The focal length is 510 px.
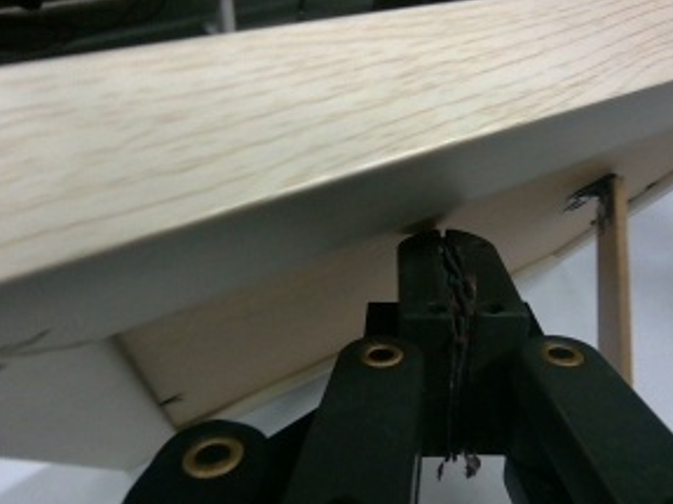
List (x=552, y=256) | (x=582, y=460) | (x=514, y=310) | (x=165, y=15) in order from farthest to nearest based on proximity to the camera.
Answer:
(x=165, y=15) → (x=552, y=256) → (x=514, y=310) → (x=582, y=460)

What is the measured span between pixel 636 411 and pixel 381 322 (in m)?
0.043

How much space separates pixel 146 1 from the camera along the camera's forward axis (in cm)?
191.2

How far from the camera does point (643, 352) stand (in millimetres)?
252

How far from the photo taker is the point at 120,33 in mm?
1797

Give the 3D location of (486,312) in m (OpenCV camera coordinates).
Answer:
(0.023, 0.009, 0.076)

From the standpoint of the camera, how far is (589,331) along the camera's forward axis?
260mm

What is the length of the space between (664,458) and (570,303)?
24.5cm

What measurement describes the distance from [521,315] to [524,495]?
0.086 ft

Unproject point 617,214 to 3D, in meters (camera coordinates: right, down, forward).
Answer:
(0.080, -0.011, 0.136)

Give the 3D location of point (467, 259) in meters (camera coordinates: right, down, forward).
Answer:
(0.024, 0.001, 0.092)

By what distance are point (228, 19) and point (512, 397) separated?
183.3 cm

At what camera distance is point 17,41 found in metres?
1.712

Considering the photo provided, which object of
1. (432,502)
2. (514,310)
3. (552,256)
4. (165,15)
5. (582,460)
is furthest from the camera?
(165,15)

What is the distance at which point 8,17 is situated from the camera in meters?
1.792

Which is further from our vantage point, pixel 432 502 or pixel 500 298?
pixel 432 502

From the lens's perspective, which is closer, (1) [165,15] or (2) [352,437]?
(2) [352,437]

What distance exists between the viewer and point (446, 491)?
0.204 m

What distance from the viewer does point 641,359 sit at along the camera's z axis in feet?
0.816

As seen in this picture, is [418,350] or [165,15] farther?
[165,15]

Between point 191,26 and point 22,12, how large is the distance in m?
0.537

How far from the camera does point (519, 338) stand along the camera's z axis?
0.248 ft

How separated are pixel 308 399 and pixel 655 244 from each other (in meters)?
0.244
